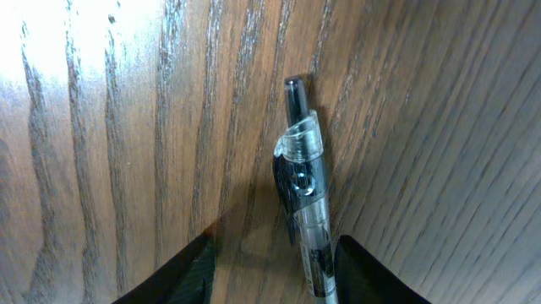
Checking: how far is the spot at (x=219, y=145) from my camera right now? 8.0 cm.
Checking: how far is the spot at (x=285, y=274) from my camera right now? 10.6 cm.
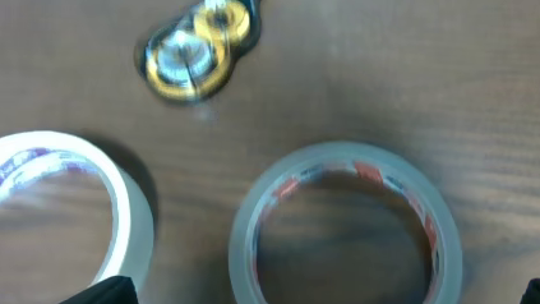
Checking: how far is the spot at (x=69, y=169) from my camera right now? 20.8 cm.
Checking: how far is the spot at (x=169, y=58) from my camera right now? 21.8 cm.
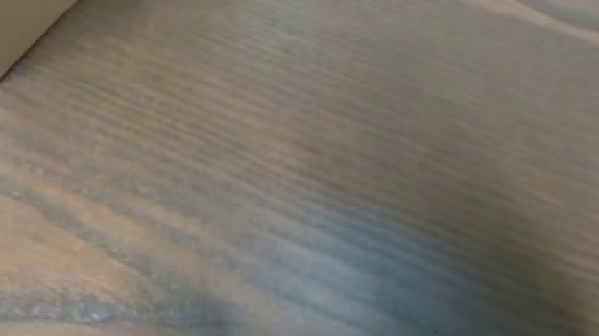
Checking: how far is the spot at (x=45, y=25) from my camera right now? 23.9 cm.
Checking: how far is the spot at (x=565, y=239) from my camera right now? 23.1 cm.
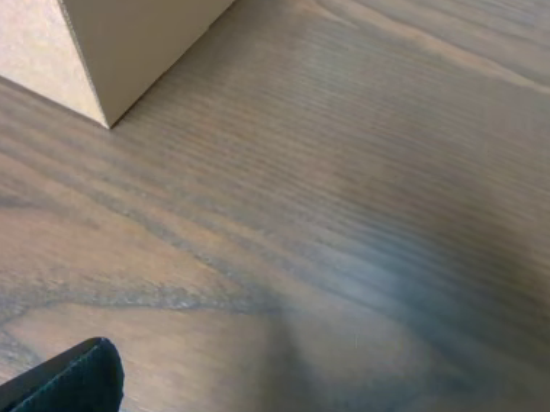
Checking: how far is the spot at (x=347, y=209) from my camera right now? 22.2 cm.
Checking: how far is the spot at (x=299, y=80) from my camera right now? 26.2 cm.
